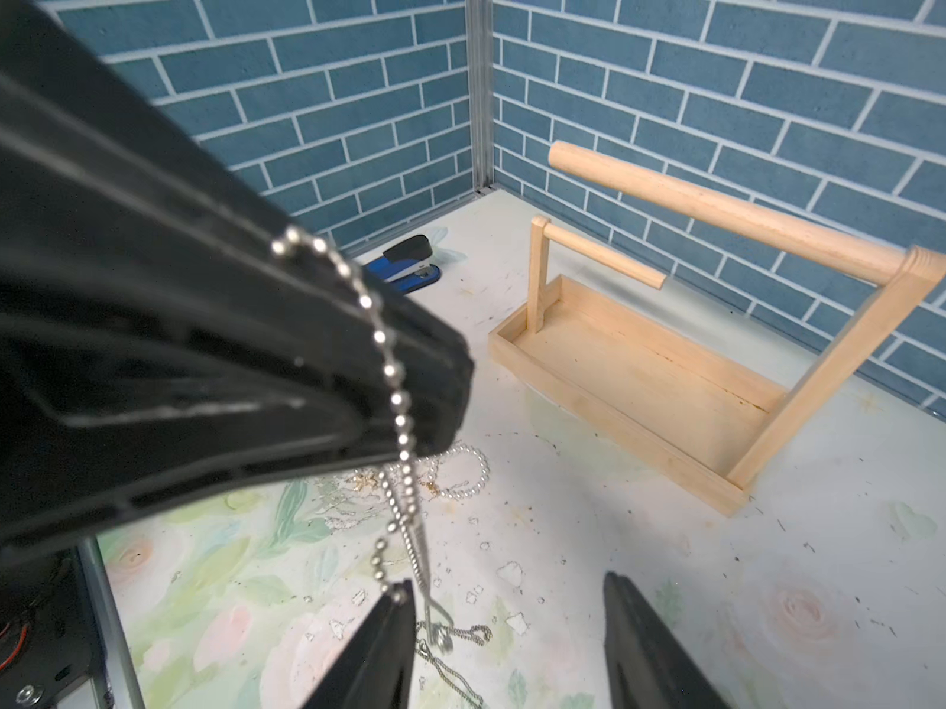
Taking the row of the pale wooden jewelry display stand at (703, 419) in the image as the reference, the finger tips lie below it.
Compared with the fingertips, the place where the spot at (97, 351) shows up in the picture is higher.
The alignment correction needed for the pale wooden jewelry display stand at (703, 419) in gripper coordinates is 22.8 cm to the right and 16.1 cm down.
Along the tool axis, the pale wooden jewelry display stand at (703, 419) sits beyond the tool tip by 31.6 cm.
